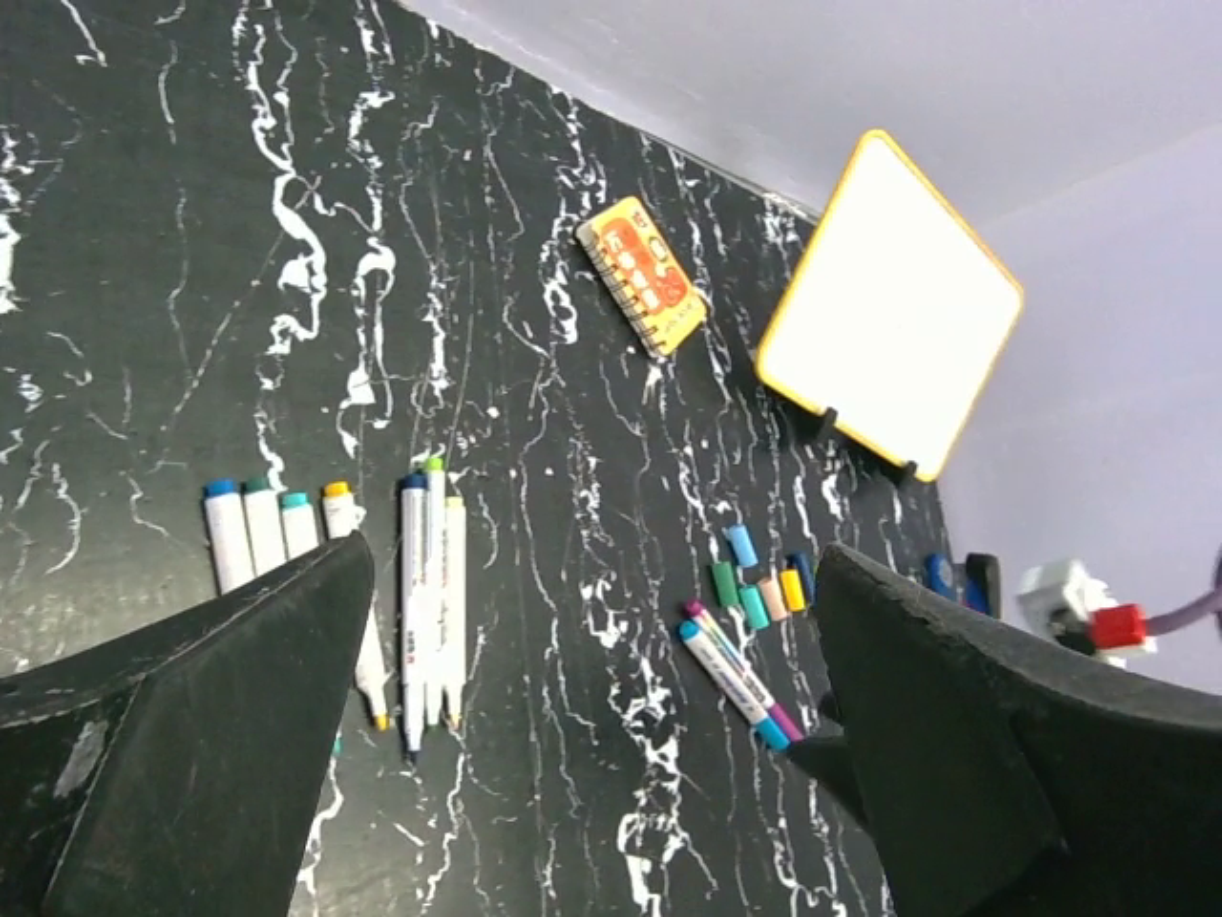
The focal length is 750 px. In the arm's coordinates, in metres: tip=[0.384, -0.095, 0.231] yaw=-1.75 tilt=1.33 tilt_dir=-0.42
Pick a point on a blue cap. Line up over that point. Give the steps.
Blue cap: pixel (739, 539)
Going straight down, the gripper lands at: (212, 650)
Offset right in the image: about 0.339 m
Offset up in the image: about 0.107 m
Image right, in the arm's axes = (cos(yaw), sin(yaw)) = (cos(-1.75), sin(-1.75)) = (-0.178, -0.984)
Image up, in the arm's axes = (-sin(yaw), cos(yaw)) = (0.984, -0.178)
Move = offset right * image right + offset up * image up = 0.339 * (-0.178, -0.984) + 0.107 * (0.984, -0.178) = (0.045, -0.353) m
New position = tip + move = (0.384, -0.095) + (0.045, -0.353) = (0.429, -0.448) m
Distance to move = sqrt(0.045^2 + (-0.353)^2) = 0.356 m
Lined up already (within 0.02 m)? 0.356 >= 0.02, so no
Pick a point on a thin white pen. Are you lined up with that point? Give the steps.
Thin white pen: pixel (417, 606)
Going straight down, the gripper lands at: (212, 650)
Offset right in the image: about 0.084 m
Offset up in the image: about 0.027 m
Image right, in the arm's axes = (cos(yaw), sin(yaw)) = (cos(-1.75), sin(-1.75)) = (-0.178, -0.984)
Image up, in the arm's axes = (-sin(yaw), cos(yaw)) = (0.984, -0.178)
Move = offset right * image right + offset up * image up = 0.084 * (-0.178, -0.984) + 0.027 * (0.984, -0.178) = (0.012, -0.087) m
New position = tip + move = (0.384, -0.095) + (0.012, -0.087) = (0.396, -0.182) m
Distance to move = sqrt(0.012^2 + (-0.087)^2) = 0.088 m
Lined up (within 0.02 m)? 0.088 >= 0.02, so no
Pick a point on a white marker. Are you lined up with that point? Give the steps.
White marker: pixel (222, 501)
Going straight down, the gripper lands at: (212, 650)
Offset right in the image: about -0.009 m
Offset up in the image: about 0.058 m
Image right, in the arm's axes = (cos(yaw), sin(yaw)) = (cos(-1.75), sin(-1.75)) = (-0.178, -0.984)
Image up, in the arm's axes = (-sin(yaw), cos(yaw)) = (0.984, -0.178)
Move = offset right * image right + offset up * image up = -0.009 * (-0.178, -0.984) + 0.058 * (0.984, -0.178) = (0.059, -0.001) m
New position = tip + move = (0.384, -0.095) + (0.059, -0.001) = (0.443, -0.096) m
Distance to move = sqrt(0.059^2 + (-0.001)^2) = 0.059 m
Lined up (within 0.02 m)? 0.059 >= 0.02, so no
